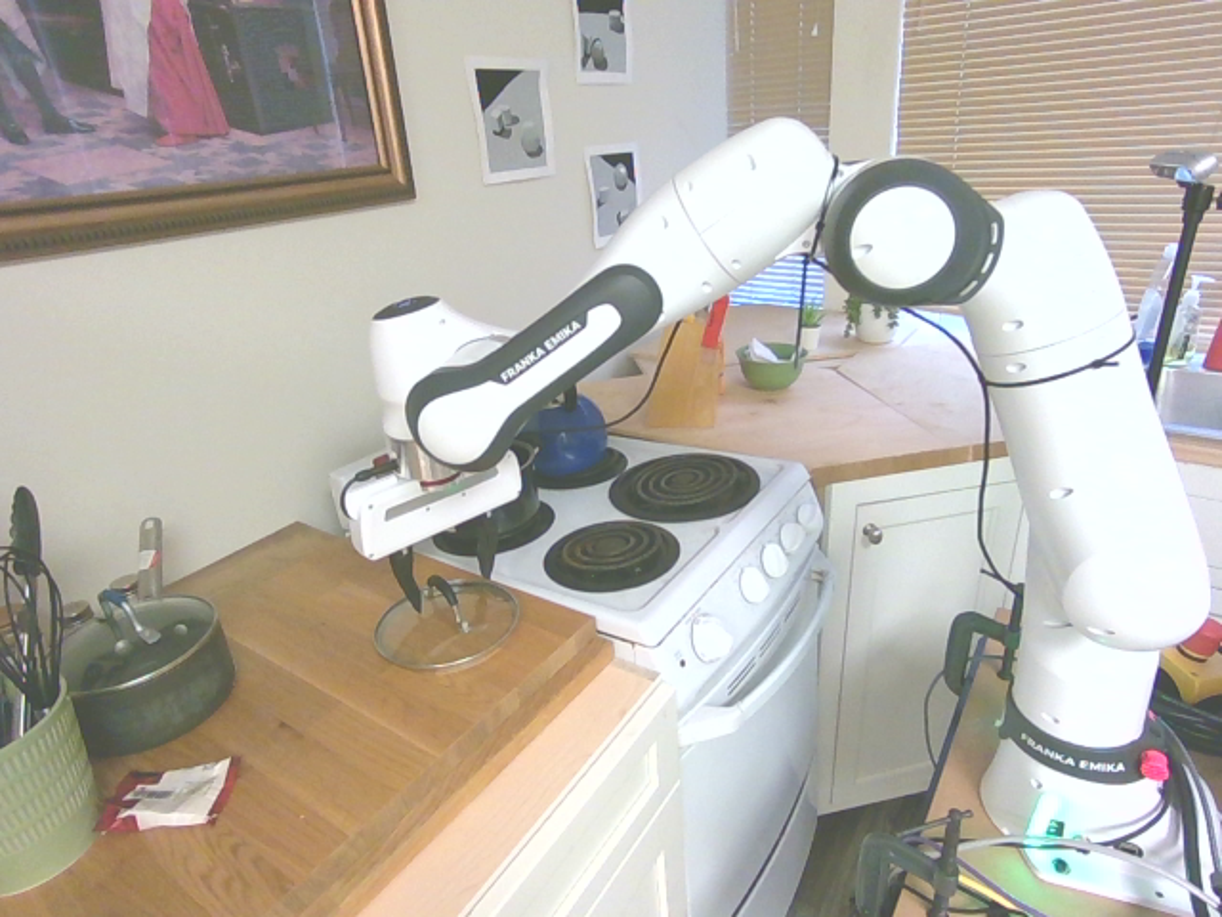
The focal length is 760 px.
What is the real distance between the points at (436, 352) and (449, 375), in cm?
10.1
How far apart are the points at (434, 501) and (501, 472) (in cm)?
8.6
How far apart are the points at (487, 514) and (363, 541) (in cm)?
15.4
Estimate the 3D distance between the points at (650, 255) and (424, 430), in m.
0.24
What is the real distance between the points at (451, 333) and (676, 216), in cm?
25.4
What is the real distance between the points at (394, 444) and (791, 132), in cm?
47.4
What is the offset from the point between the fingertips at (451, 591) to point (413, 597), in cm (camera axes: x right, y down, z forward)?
-3.4, -0.2, -4.6
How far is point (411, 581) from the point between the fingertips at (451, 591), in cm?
6.8
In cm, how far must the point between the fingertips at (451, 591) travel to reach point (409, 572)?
7.7
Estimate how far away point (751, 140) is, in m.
0.58
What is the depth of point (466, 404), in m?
0.64
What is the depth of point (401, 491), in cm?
79.4
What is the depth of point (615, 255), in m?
0.62
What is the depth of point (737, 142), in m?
0.59
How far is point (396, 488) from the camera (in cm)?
78.9
